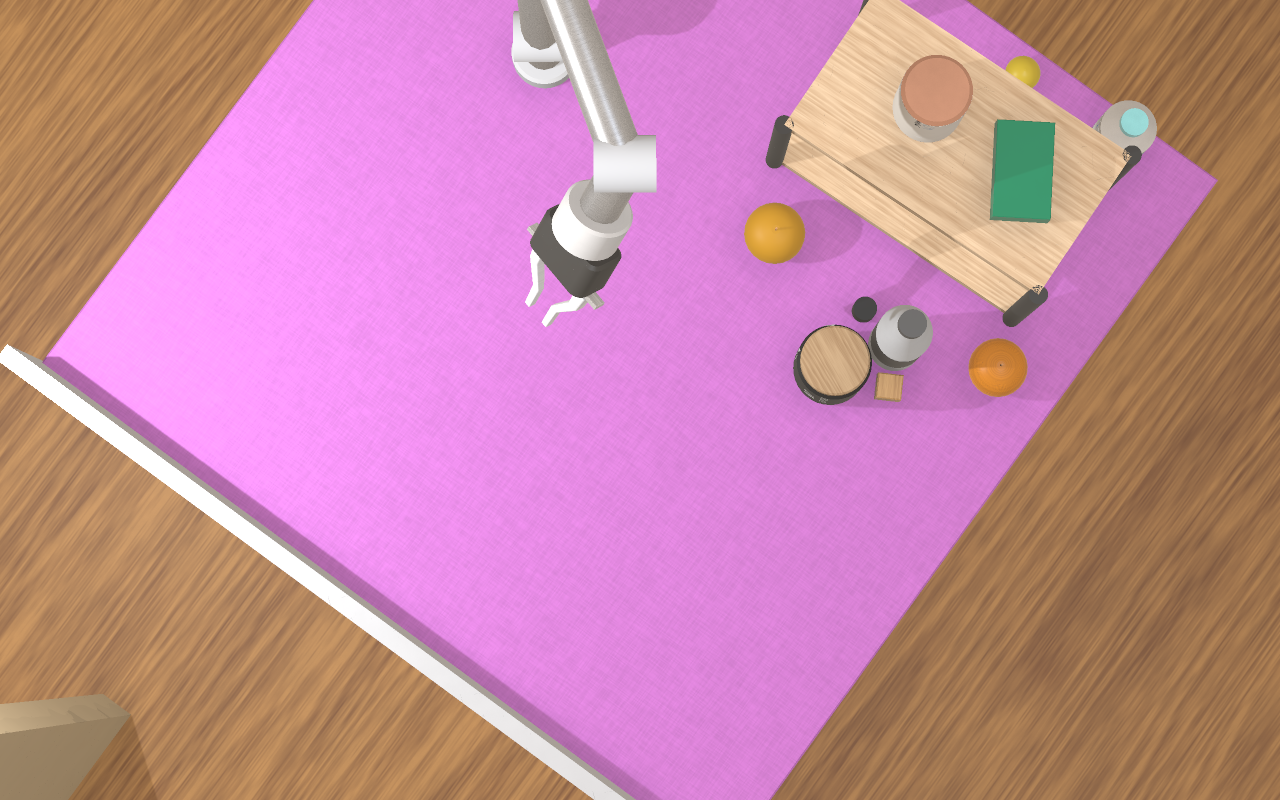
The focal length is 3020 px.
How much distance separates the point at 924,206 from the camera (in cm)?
318.5

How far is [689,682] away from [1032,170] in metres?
0.70

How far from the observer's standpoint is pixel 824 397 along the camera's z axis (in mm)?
3320

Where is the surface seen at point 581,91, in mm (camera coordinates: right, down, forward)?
(-57, -300, 2938)

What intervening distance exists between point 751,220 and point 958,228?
0.28 metres

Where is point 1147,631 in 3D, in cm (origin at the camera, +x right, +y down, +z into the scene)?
(67.1, 30.6, 399.0)

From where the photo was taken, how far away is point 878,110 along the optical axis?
10.477 ft

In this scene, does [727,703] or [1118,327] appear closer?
[727,703]

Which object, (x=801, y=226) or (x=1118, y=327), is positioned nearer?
(x=801, y=226)

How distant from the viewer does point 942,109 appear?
3082mm

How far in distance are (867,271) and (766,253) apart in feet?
0.42

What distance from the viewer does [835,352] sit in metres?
3.31

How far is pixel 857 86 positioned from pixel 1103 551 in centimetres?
103.7

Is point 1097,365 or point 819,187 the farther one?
point 1097,365

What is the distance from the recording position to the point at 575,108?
11.256ft

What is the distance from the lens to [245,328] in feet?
11.19

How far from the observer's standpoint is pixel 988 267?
11.151ft
